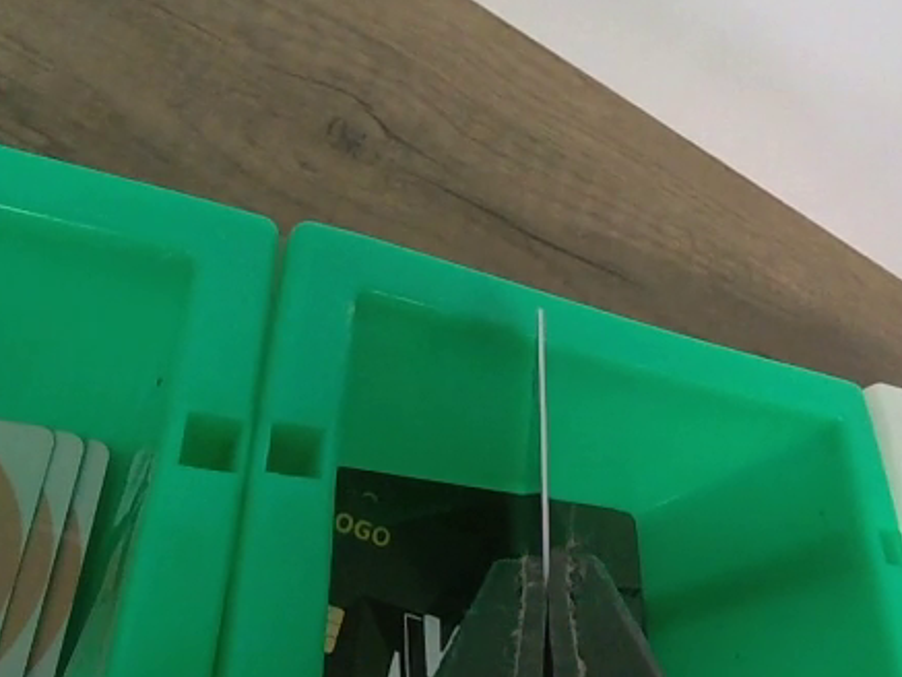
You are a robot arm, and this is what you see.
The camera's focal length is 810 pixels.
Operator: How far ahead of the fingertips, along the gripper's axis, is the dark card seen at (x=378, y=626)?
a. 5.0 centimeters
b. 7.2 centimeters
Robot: a
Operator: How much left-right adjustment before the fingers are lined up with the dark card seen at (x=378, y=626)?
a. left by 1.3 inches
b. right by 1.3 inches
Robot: a
